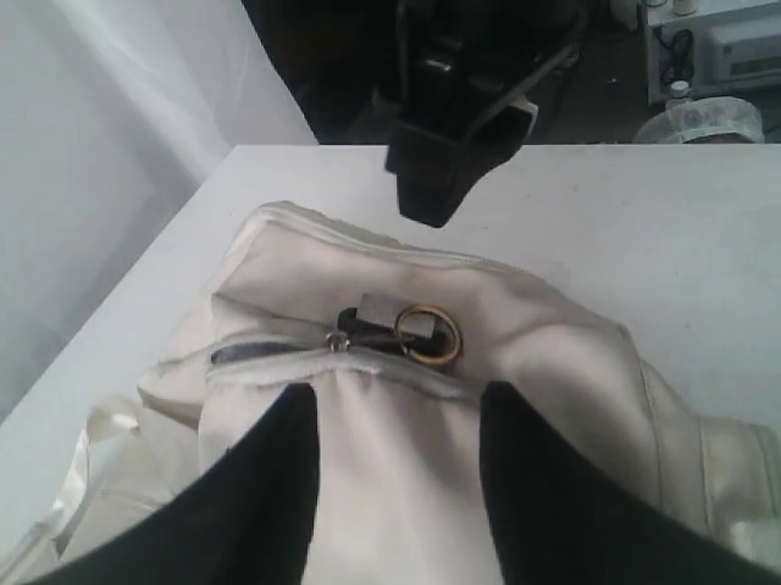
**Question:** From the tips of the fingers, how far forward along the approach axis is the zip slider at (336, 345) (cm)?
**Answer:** Approximately 9.8 centimeters.

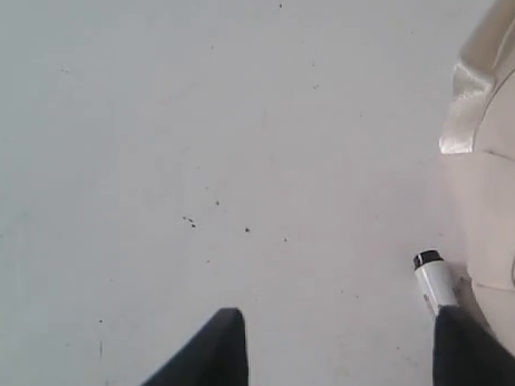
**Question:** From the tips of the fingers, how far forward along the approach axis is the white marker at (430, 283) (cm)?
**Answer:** Approximately 10.5 centimeters.

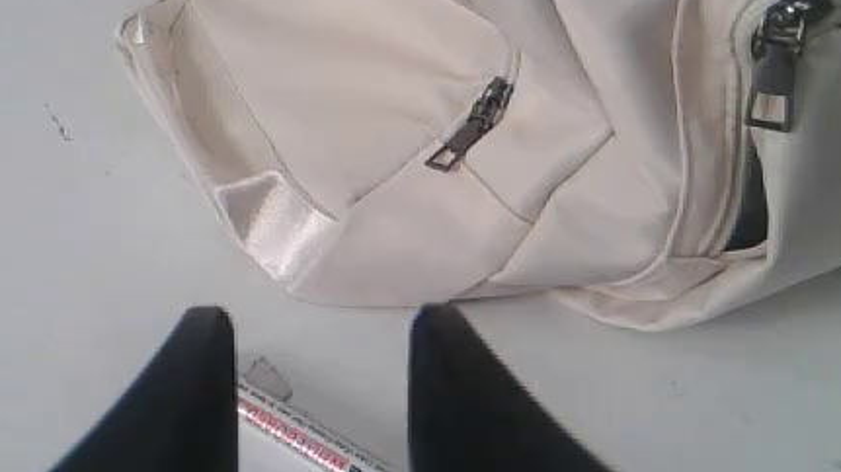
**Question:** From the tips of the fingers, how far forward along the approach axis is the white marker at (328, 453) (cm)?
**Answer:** Approximately 13.5 centimeters.

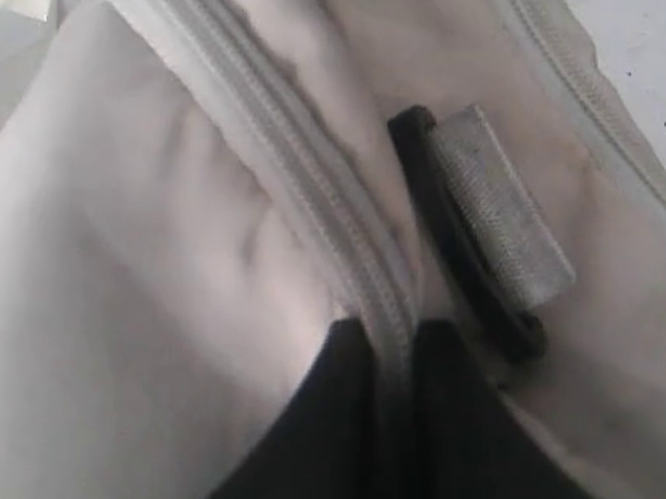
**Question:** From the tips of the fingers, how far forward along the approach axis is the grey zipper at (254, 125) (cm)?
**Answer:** Approximately 2.2 centimeters.

